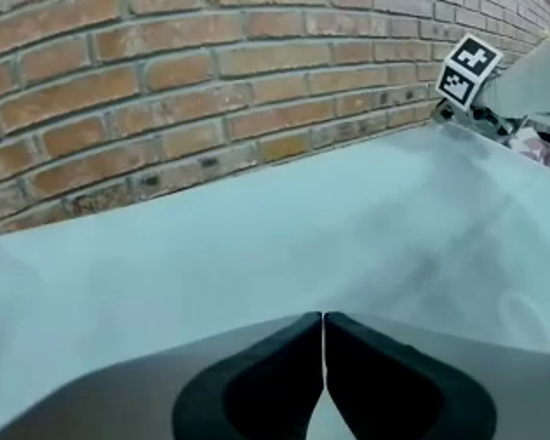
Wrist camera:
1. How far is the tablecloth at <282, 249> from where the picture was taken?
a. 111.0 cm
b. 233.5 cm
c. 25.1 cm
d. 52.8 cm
c. 25.1 cm
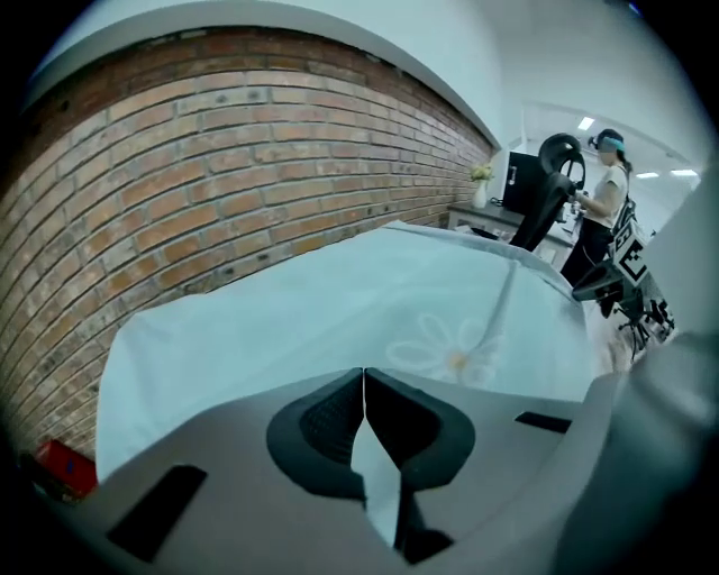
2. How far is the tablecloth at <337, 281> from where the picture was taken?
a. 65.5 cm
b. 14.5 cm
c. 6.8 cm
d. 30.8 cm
d. 30.8 cm
